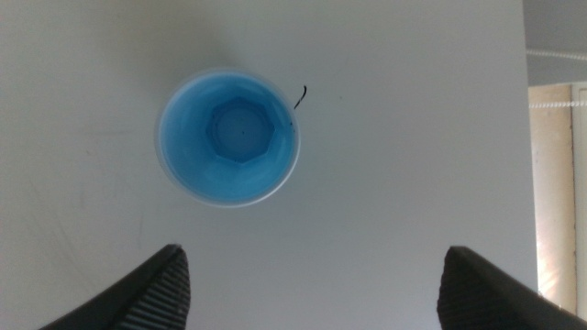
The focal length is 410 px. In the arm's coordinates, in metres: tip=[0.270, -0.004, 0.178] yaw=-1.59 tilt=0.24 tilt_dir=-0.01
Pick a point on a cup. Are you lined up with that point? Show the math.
Cup: pixel (229, 137)
Where the gripper would land: (303, 178)
Offset right in the picture ≈ -0.053 m
Offset up in the picture ≈ 0.029 m
Picture right, in the arm's axes = (cos(yaw), sin(yaw)) = (cos(-1.59), sin(-1.59)) = (-0.019, -1.000)
Picture up, in the arm's axes = (-sin(yaw), cos(yaw)) = (1.000, -0.019)
Move = offset right × picture right + offset up × picture up = -0.053 × (-0.019, -1.000) + 0.029 × (1.000, -0.019) = (0.030, 0.052) m
New position = tip + move = (0.270, -0.004) + (0.030, 0.052) = (0.300, 0.048) m
Length of the move = √(0.030² + 0.052²) = 0.060 m
Lined up (within 0.02 m)? 0.060 ≥ 0.02, so no
